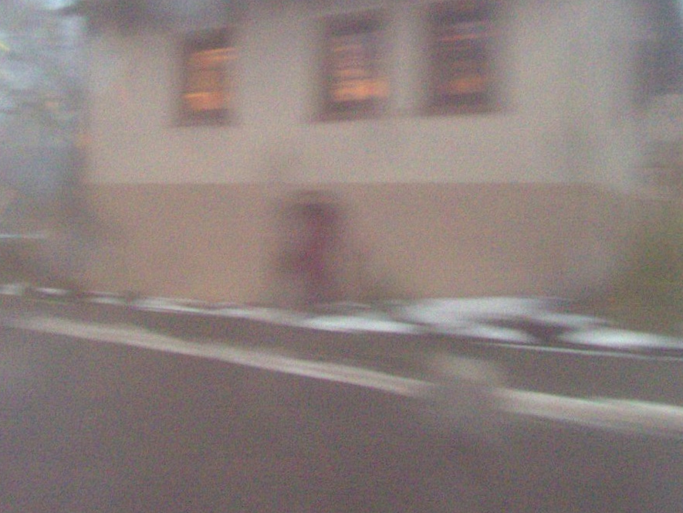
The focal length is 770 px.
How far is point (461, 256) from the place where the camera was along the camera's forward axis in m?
9.87

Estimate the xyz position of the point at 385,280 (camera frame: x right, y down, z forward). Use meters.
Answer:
(0.55, 0.29, 9.79)

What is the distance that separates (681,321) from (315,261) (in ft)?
17.3

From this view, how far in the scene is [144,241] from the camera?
40.2 ft

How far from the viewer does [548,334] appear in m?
8.01

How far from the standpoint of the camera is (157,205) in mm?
12134

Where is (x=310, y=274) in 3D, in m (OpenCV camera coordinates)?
(-0.45, 0.25, 11.29)

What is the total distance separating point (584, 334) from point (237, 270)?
5566mm

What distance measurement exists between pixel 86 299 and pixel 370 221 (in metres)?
4.92

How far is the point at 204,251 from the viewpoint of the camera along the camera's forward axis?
11719 millimetres

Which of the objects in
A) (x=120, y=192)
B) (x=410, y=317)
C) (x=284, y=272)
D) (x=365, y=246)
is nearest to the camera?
(x=410, y=317)

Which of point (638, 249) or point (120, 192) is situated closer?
point (638, 249)

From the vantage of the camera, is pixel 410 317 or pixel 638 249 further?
pixel 410 317

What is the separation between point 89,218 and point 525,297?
7.36 metres

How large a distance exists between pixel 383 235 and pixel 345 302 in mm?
1080

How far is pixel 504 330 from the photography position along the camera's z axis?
7923 mm

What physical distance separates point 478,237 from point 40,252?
311 inches

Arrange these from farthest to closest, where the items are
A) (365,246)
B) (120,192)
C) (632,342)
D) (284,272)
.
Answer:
(120,192) > (284,272) > (365,246) > (632,342)

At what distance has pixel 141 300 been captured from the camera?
11.6 meters

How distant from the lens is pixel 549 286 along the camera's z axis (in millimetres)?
9348

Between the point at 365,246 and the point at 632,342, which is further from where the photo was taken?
the point at 365,246

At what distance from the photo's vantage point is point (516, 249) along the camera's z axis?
9.52 metres

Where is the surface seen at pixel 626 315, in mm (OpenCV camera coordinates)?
(2843, 566, 7766)
